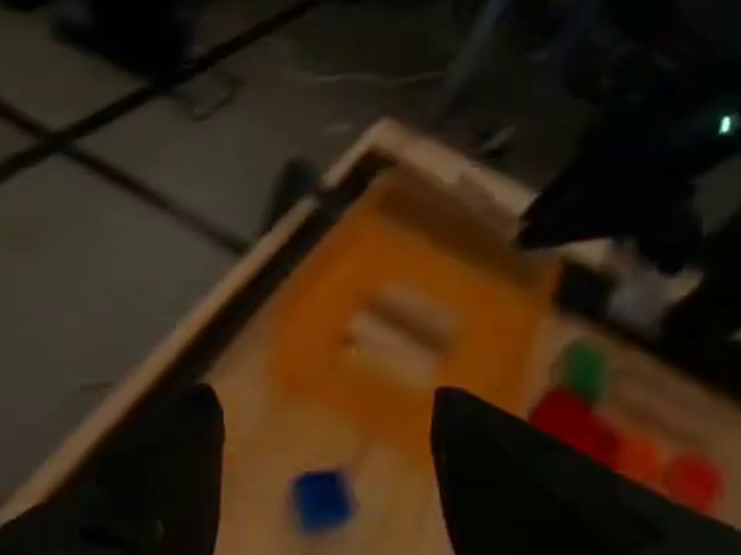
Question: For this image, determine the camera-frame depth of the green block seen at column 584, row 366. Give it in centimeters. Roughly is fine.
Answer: ~57 centimeters.

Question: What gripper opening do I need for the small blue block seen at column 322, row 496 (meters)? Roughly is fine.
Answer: ~0.04 meters.

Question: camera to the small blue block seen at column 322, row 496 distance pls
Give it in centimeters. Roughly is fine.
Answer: ~41 centimeters.

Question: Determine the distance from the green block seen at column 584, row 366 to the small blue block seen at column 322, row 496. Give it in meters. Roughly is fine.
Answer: ~0.30 meters.

